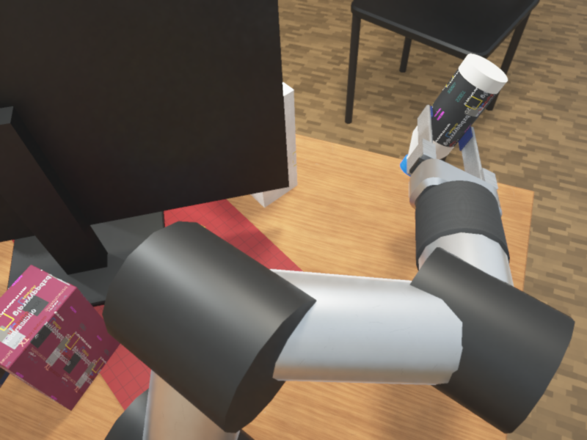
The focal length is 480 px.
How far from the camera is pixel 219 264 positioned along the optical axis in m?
0.275

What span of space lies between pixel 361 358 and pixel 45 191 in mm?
423

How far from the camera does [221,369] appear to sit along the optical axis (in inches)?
9.58

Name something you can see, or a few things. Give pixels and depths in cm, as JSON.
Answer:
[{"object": "box", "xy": [52, 336], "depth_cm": 49.4}, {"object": "bottle", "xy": [461, 104], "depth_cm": 52.2}, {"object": "monitor", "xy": [130, 123], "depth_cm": 52.3}]

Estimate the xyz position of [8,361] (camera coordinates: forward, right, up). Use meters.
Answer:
(0.456, -0.271, -0.135)

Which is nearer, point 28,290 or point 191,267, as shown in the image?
point 191,267

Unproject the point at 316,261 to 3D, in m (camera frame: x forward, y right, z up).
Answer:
(0.687, 0.033, -0.059)

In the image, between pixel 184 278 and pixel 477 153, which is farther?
pixel 477 153

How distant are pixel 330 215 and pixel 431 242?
356 mm

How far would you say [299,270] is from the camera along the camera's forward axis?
676 millimetres

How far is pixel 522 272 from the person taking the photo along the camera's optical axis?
666 mm

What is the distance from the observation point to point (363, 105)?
6.062 ft

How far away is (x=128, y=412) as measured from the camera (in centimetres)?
36.0

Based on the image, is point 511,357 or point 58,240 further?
point 58,240

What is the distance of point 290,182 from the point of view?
29.59 inches

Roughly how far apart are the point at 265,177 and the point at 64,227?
0.848 ft

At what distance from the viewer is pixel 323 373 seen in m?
0.289

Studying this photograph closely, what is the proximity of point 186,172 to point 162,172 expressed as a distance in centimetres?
2.9
